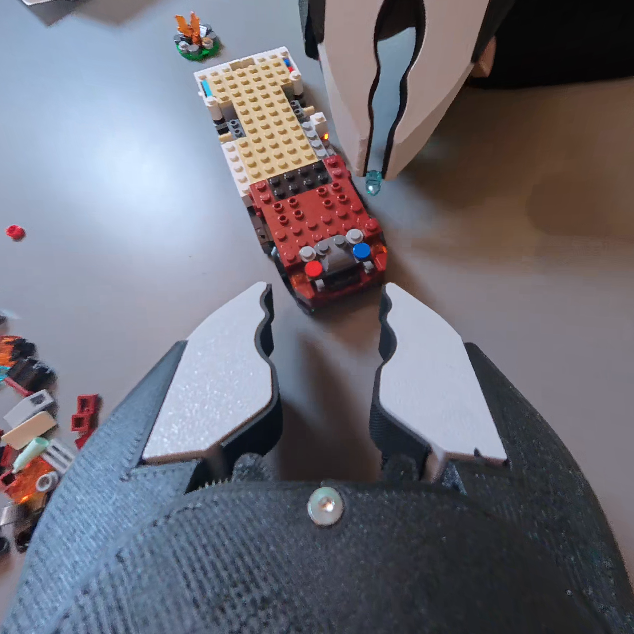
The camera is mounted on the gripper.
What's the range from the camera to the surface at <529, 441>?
2.5 inches
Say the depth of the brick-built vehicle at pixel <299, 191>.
6.0 inches
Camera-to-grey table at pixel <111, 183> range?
7.5 inches
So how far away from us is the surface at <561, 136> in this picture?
7.2 inches
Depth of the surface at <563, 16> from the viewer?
7.3 inches
